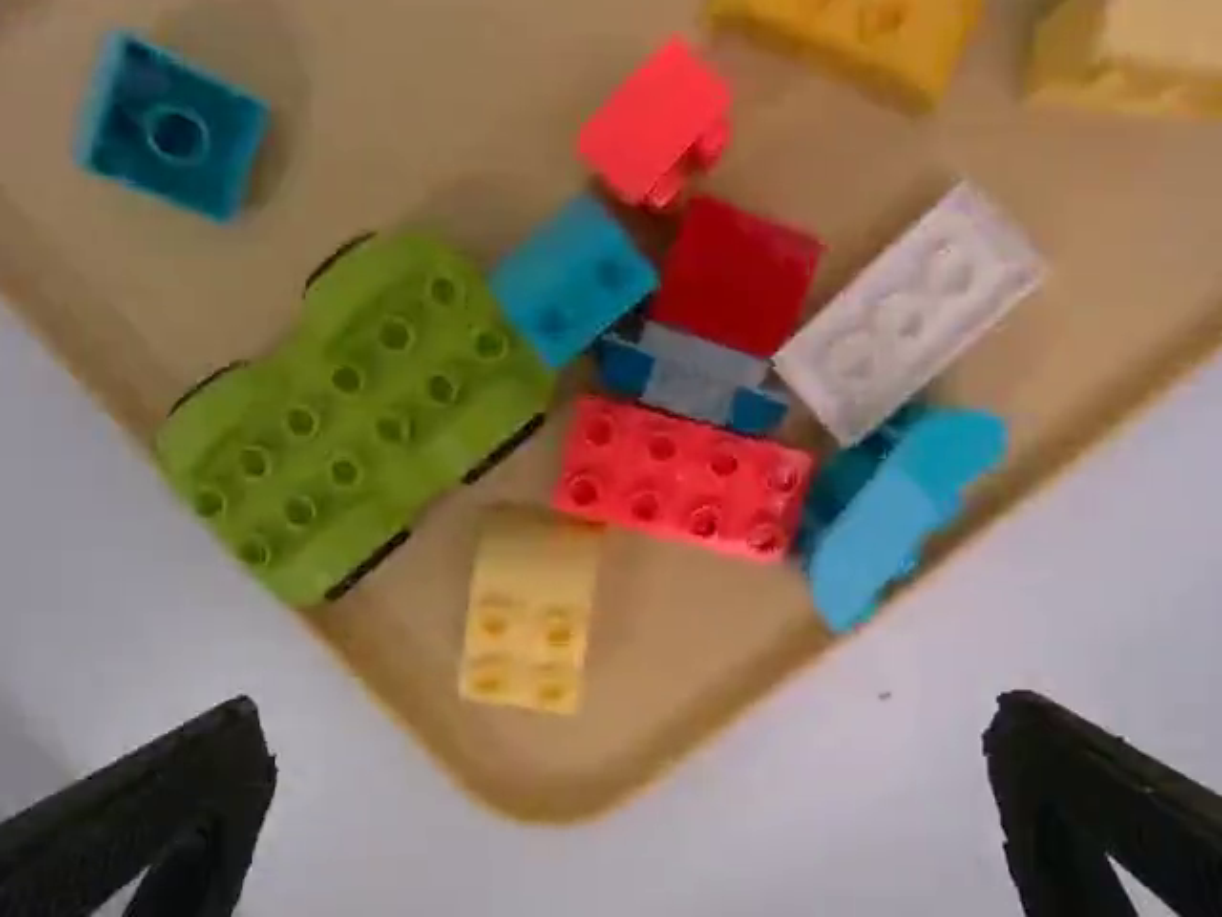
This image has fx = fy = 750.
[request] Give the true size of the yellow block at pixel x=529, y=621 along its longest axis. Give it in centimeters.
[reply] 5.3 cm.
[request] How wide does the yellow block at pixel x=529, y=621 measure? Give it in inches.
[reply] 1.3 in.
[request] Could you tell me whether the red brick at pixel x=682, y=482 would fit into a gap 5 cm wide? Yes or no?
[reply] Yes.
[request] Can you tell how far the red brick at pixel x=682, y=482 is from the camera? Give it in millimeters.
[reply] 195 mm.
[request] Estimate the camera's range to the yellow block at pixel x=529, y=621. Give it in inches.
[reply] 7.7 in.
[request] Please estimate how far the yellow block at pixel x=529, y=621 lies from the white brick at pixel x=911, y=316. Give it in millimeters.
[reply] 124 mm.
